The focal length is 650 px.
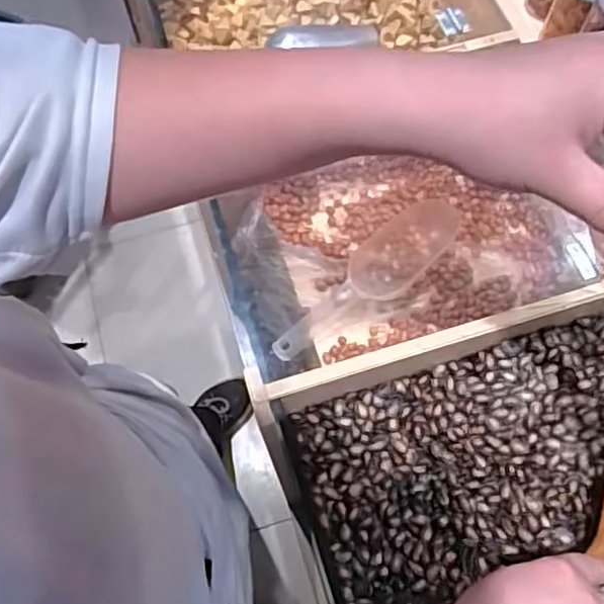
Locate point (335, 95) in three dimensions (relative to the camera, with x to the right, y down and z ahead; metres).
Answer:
(0.015, -0.093, 0.298)

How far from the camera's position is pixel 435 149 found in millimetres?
303

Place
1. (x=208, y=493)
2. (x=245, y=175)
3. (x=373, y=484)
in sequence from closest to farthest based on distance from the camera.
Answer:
(x=245, y=175), (x=208, y=493), (x=373, y=484)

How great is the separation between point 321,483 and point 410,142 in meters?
0.362

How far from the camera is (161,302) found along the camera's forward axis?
5.702 ft

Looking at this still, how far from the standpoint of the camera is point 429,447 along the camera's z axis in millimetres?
604

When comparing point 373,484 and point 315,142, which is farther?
point 373,484

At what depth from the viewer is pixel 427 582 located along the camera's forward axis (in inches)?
20.97

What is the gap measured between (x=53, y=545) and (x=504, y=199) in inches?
27.87

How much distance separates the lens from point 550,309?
593 millimetres

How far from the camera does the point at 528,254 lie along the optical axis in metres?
0.794

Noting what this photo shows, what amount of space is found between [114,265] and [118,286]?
6.0 cm

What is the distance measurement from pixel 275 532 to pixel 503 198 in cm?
93.4

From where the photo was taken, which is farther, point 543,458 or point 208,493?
point 543,458

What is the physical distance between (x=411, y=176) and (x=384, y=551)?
0.489 meters

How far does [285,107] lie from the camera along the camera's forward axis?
304 millimetres

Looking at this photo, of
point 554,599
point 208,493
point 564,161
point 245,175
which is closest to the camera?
point 564,161

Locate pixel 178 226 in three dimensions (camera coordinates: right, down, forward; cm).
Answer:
(-32.6, -20.1, 175.5)

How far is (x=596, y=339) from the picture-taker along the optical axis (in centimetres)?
62.1

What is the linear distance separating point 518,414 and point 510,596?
0.768 feet

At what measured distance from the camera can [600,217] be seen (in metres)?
0.293

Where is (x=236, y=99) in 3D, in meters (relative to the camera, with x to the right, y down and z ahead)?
(-0.030, -0.093, 0.304)

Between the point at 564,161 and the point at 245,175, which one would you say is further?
the point at 245,175
